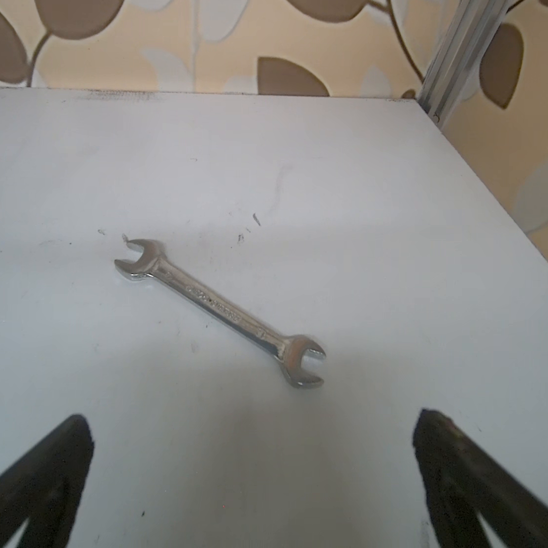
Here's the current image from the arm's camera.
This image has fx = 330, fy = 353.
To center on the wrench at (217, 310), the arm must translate left.
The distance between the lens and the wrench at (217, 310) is 19.9 cm.
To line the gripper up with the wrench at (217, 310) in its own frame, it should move 1.6 cm to the left and 3.2 cm down.
